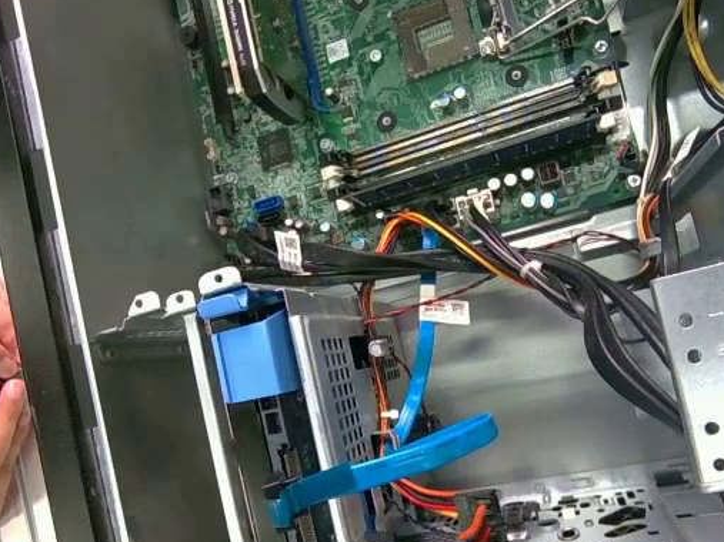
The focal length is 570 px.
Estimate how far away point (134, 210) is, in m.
0.283
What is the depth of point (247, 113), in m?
0.353
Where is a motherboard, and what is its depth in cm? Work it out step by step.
Location: (354, 106)
Endpoints: (202, 120), (626, 120)
Span in the image = 626 − 202 = 424 px
True span ≈ 25.4 cm
Depth = focal length × true span ÷ span in the image = 570 × 25.4 ÷ 424 = 34.1 cm
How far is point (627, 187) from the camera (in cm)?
29.1
